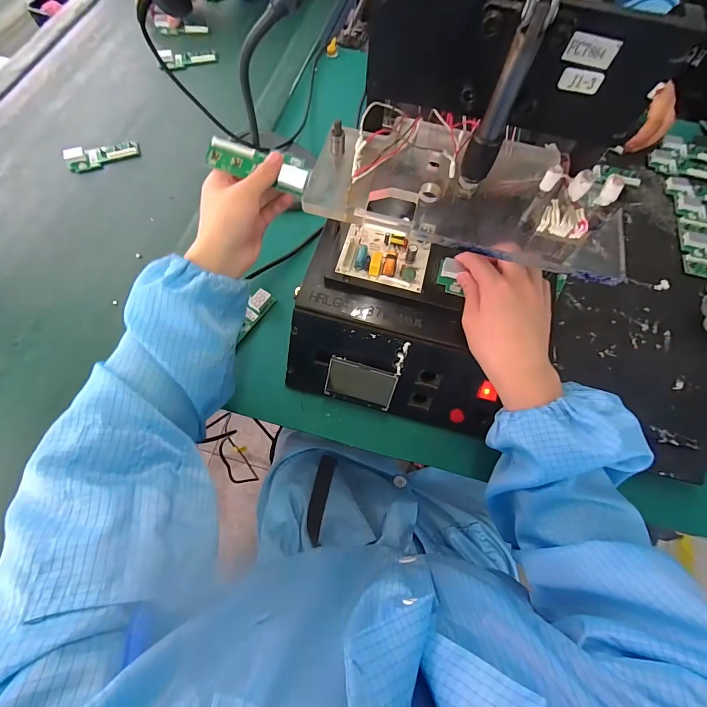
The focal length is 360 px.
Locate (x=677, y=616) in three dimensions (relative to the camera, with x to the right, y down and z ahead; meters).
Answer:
(0.202, 0.164, 0.224)

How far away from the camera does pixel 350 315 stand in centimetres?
35.9

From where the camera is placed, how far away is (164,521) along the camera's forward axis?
252mm

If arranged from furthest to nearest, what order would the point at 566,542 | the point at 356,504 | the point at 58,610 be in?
the point at 356,504 → the point at 566,542 → the point at 58,610

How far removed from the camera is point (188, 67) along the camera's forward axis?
625mm

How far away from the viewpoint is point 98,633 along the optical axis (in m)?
0.191

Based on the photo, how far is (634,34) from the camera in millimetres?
219

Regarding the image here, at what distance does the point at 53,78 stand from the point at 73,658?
32.46 inches

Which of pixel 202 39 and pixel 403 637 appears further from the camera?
pixel 202 39

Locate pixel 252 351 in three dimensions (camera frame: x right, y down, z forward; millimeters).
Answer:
(-118, -2, 421)

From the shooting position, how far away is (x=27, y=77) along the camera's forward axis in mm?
593

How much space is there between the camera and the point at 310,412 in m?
0.405

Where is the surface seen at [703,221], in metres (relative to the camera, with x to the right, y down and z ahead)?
(0.498, -0.188, 0.512)

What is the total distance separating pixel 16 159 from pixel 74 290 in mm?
271

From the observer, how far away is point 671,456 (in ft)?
1.235

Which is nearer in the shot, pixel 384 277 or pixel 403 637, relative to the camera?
pixel 403 637

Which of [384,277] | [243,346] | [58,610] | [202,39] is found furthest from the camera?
[202,39]

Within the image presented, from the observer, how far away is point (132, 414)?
27.7 cm

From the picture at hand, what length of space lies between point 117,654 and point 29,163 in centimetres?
66.5

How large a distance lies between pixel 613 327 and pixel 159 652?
0.527 meters

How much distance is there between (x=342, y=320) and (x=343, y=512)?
317 millimetres

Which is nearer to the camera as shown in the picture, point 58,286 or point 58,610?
point 58,610

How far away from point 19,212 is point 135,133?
203mm
